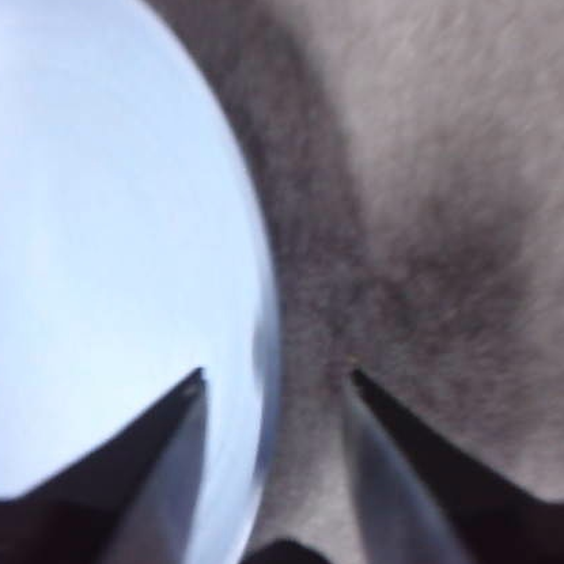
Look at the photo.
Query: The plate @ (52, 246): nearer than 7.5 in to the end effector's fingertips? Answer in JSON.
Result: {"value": true}
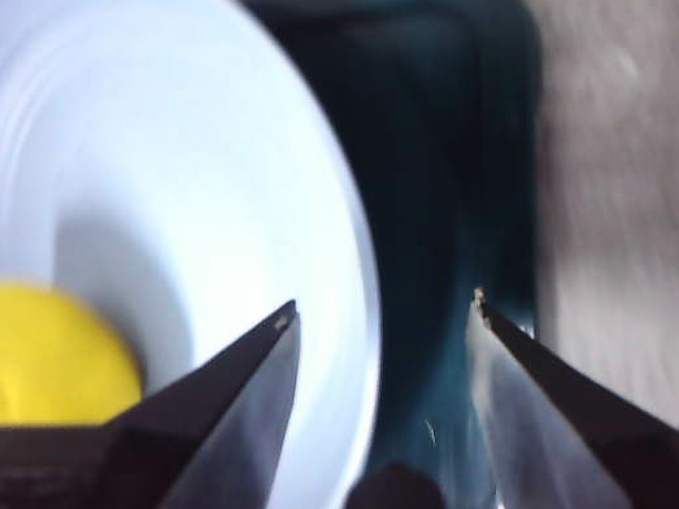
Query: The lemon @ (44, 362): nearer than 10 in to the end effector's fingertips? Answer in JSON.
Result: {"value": true}
